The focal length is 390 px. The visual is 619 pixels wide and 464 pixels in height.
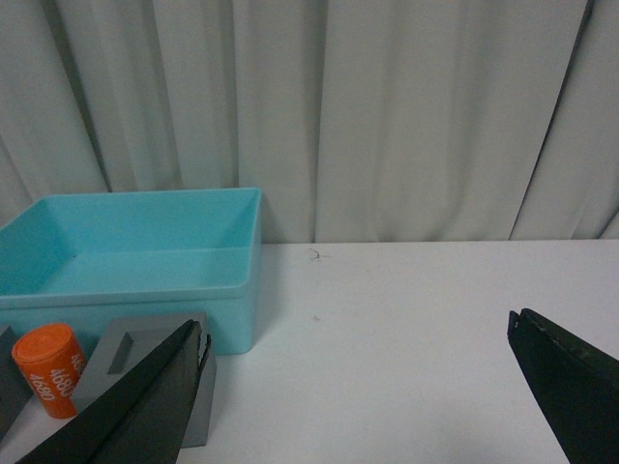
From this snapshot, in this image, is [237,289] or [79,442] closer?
[79,442]

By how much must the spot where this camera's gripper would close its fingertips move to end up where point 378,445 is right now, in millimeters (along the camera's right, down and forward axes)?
(53, 165, 242)

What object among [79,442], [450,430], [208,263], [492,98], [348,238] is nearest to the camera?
[79,442]

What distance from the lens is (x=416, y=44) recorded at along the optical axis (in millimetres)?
464

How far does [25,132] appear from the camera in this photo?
1.690 ft

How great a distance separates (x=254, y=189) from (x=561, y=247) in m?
0.498

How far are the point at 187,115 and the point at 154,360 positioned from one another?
1.584 ft

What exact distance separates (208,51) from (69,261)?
1.244 ft

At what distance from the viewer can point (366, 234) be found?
0.626 m

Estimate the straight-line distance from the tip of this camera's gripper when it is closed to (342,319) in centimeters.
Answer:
39.0

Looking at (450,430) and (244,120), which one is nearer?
(450,430)

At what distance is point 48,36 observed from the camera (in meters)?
0.461

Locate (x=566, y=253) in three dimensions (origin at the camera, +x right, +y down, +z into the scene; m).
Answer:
(0.405, 0.027, 0.604)

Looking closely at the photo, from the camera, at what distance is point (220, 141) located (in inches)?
21.00

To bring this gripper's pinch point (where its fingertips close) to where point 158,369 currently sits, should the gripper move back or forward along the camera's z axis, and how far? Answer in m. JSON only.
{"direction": "back", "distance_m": 0.022}

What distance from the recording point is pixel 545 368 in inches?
3.44

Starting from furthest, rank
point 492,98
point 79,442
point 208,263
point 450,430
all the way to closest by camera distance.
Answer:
1. point 208,263
2. point 492,98
3. point 450,430
4. point 79,442

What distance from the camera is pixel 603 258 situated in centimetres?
59.3

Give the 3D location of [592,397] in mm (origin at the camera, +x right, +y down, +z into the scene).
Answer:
(55, 32, 75)

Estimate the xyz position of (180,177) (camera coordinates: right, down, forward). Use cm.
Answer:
(-19.5, -8.9, 57.7)

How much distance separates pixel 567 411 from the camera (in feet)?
0.268

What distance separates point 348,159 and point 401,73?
0.128 m

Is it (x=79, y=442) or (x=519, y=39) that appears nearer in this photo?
(x=79, y=442)

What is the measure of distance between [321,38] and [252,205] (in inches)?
9.70

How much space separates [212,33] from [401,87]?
0.243m

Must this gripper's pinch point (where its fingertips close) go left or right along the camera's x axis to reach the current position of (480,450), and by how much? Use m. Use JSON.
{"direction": "right", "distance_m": 0.142}

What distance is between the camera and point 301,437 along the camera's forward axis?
0.348 m
